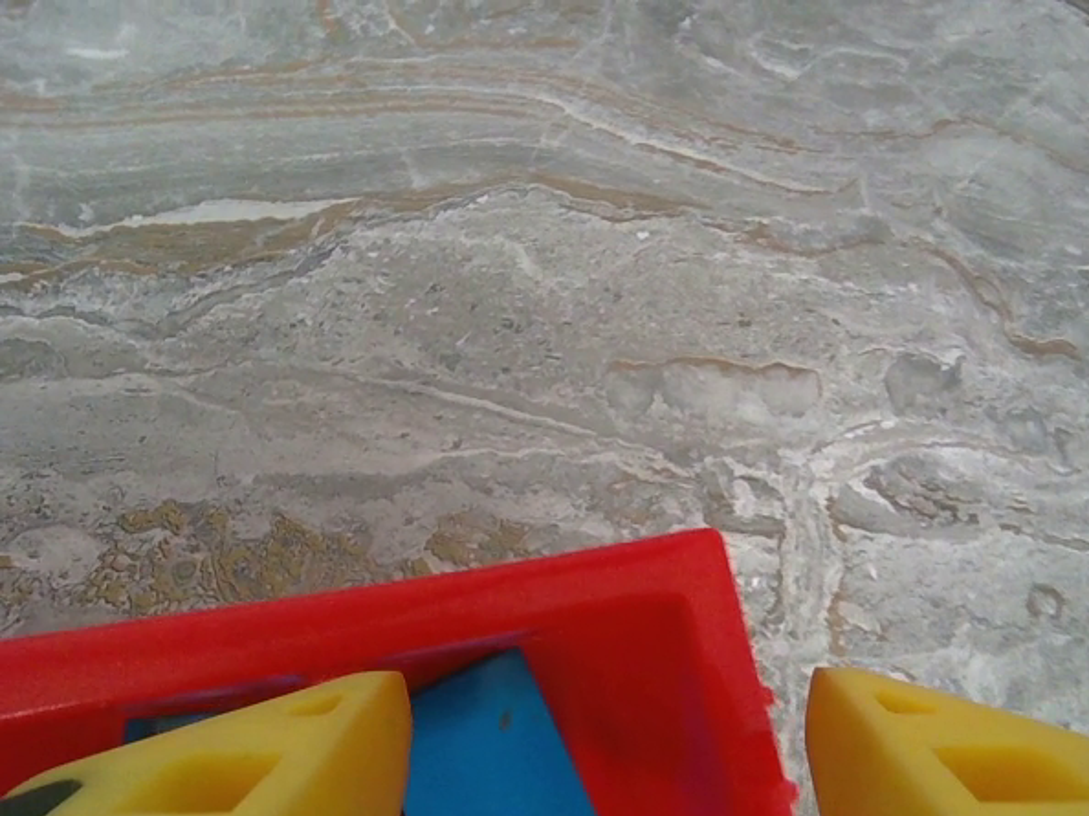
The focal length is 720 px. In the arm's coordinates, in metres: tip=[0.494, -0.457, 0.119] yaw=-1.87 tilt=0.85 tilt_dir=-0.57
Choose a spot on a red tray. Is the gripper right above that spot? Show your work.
Red tray: at (629, 631)
Where the gripper would land: (527, 712)
Gap right in the image ≈ 0.009 m
Gap up in the image ≈ 0.012 m
Image right, in the arm's axes = (cos(yaw), sin(yaw)) = (cos(-1.87), sin(-1.87)) = (-0.295, -0.956)
Image up, in the arm's axes = (-sin(yaw), cos(yaw)) = (0.956, -0.295)
Move = gap right × image right + gap up × image up = 0.009 × (-0.295, -0.956) + 0.012 × (0.956, -0.295) = (0.009, -0.012) m
New position = tip + move = (0.494, -0.457) + (0.009, -0.012) = (0.503, -0.469) m
Length of the move = √(0.009² + (-0.012)²) = 0.015 m
Lined up (within 0.02 m)? 0.015 < 0.02, so yes
